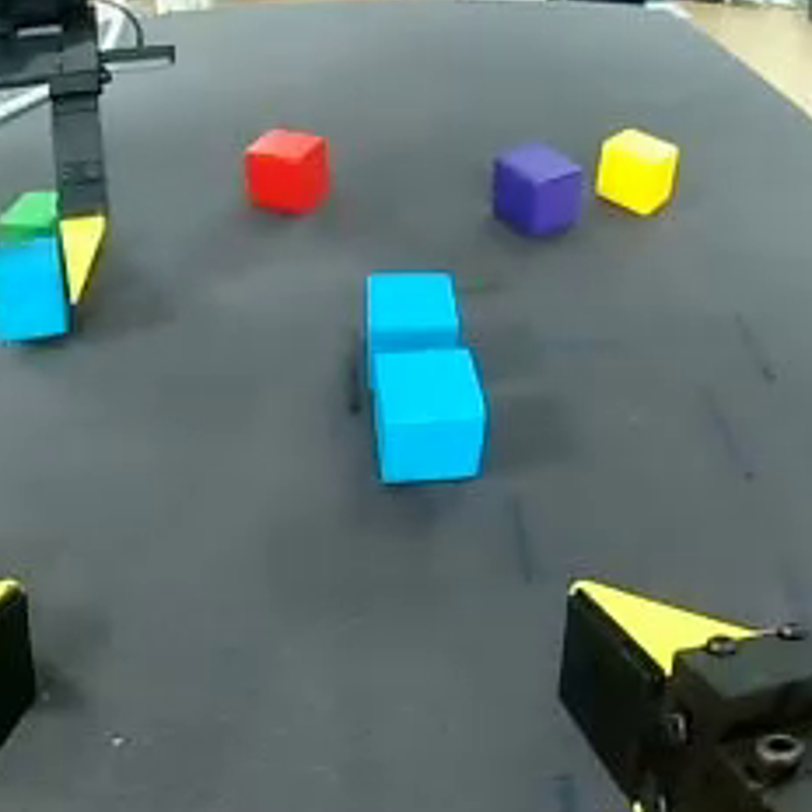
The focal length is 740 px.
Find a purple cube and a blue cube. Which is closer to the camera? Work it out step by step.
Purple cube: pixel (537, 183), depth: about 31.8 cm
Blue cube: pixel (428, 411), depth: about 21.1 cm
Depths: 21.1 < 31.8
Closer to the camera: blue cube
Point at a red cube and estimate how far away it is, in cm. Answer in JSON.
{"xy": [288, 176], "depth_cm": 34.9}
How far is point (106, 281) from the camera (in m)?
0.33
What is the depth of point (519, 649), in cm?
18.0
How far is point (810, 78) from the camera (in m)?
2.72
